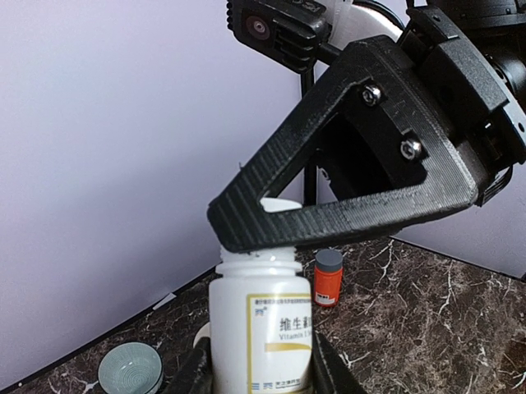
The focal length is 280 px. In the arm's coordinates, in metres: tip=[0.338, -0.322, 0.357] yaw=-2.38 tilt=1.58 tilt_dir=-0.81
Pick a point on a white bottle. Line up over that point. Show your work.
White bottle: at (260, 301)
Where the gripper would land: (263, 347)
Error right in the picture ≈ 0.001 m
Error up in the picture ≈ -0.005 m (as if seen from straight overhead; perspective puts the point's pixel above the landing spot)
Picture right, in the arm's axes = (cos(yaw), sin(yaw)) = (cos(-2.38), sin(-2.38)) = (-0.724, -0.690)
Picture up, in the arm's axes = (-sin(yaw), cos(yaw)) = (0.690, -0.724)
Move = error right × picture right + error up × picture up = 0.001 × (-0.724, -0.690) + (-0.005) × (0.690, -0.724) = (-0.004, 0.003) m
Goal = tip + move = (0.338, -0.322) + (-0.004, 0.003) = (0.334, -0.319) m
Length of the move = √((-0.004)² + 0.003²) = 0.005 m
Lined up to begin with (within 0.02 m)? 0.005 < 0.02, so yes
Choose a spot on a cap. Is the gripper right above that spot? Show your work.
Cap: at (329, 258)
Where the gripper would land: (263, 347)
Error right in the picture ≈ 0.111 m
Error up in the picture ≈ 0.345 m
Picture right, in the arm's axes = (cos(yaw), sin(yaw)) = (cos(-2.38), sin(-2.38)) = (-0.724, -0.690)
Picture up, in the arm's axes = (-sin(yaw), cos(yaw)) = (0.690, -0.724)
Move = error right × picture right + error up × picture up = 0.111 × (-0.724, -0.690) + 0.345 × (0.690, -0.724) = (0.158, -0.326) m
Goal = tip + move = (0.338, -0.322) + (0.158, -0.326) = (0.496, -0.648) m
Length of the move = √(0.158² + (-0.326)²) = 0.362 m
Lined up (within 0.02 m)? 0.362 ≥ 0.02, so no
